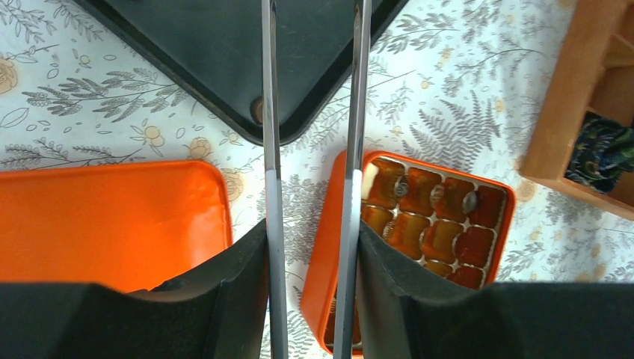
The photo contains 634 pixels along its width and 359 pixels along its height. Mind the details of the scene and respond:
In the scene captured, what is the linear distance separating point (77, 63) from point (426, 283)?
0.928 feet

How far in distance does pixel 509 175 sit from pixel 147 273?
413 mm

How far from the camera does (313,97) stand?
0.288 metres

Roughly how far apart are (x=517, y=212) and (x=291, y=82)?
0.334m

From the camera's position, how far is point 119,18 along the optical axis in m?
0.234

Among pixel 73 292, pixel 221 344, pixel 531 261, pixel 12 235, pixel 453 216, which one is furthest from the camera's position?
pixel 531 261

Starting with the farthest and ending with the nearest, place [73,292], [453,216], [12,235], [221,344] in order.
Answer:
[453,216] → [12,235] → [221,344] → [73,292]

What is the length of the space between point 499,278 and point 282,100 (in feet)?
1.183

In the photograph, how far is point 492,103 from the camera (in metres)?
0.372

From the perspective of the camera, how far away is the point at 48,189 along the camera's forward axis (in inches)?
9.37

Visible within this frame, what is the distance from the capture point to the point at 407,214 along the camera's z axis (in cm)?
31.0

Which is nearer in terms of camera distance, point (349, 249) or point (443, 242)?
point (349, 249)

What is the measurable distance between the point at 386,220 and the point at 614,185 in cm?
30.5

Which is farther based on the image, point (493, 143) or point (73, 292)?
point (493, 143)

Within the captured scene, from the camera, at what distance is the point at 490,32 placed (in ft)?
1.168

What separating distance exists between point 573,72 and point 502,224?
0.687ft

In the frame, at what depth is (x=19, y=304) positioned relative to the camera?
1.28 inches

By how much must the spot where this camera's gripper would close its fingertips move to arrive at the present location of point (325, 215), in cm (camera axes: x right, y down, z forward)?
(0.9, 1.3, 16.2)

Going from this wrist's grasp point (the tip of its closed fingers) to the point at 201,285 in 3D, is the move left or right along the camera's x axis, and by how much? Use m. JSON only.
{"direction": "left", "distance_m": 0.025}

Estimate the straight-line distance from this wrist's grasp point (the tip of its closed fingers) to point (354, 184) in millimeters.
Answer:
38

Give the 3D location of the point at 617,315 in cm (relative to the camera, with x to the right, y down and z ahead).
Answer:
(3.0, 1.3, 3.2)

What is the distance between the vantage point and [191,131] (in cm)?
26.8

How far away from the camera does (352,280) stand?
0.118 m

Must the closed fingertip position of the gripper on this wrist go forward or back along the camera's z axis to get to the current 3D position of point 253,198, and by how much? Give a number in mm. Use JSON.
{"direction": "forward", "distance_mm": 145}

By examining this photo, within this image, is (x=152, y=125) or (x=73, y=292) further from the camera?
(x=152, y=125)

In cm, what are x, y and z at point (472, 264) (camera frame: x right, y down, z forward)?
(16.5, 8.7, 34.2)

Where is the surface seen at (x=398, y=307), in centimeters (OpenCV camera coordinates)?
(1.6, 2.4, 6.3)
